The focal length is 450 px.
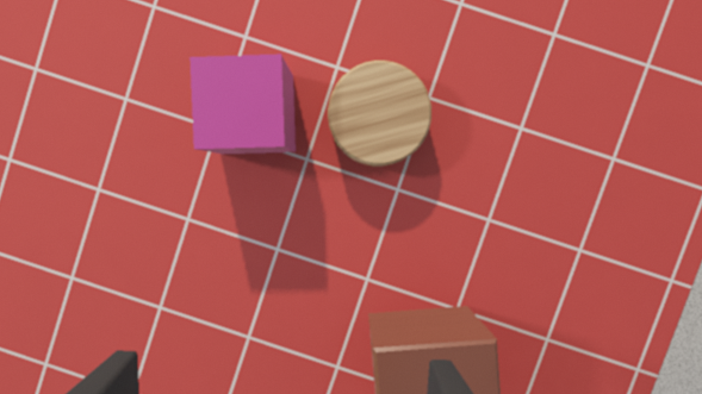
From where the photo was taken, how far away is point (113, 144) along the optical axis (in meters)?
0.249

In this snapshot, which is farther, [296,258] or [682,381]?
[682,381]

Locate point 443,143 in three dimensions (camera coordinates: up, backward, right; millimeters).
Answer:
(29, -249, 51)

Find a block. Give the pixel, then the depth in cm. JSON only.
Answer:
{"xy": [424, 342], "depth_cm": 20.2}

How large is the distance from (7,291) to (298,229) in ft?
0.553

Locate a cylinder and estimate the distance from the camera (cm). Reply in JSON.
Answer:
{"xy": [379, 113], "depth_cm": 22.7}

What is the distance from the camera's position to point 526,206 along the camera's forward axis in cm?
25.0

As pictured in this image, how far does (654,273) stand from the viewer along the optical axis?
251 mm

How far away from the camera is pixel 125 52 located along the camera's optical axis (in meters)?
0.247

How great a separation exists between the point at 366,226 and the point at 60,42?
0.643 ft

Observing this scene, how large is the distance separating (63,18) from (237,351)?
0.207 metres

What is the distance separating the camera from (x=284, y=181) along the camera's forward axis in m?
0.250

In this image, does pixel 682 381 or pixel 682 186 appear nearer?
pixel 682 186

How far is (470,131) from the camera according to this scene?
0.248 m

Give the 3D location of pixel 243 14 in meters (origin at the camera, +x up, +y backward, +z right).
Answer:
(0.099, -0.246, -0.058)

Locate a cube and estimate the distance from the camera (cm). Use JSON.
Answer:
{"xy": [242, 104], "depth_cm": 20.7}

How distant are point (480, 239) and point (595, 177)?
7.0 cm

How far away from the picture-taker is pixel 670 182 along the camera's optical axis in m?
0.249

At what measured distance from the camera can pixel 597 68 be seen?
0.810 feet
